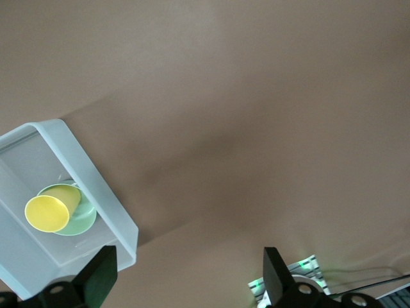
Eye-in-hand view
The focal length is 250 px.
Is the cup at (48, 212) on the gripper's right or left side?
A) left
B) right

A

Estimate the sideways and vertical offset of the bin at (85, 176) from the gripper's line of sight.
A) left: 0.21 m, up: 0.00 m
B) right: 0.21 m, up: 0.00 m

A

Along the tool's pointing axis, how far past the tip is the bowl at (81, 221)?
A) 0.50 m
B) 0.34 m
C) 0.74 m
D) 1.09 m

B

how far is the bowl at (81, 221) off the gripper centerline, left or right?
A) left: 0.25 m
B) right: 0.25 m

A

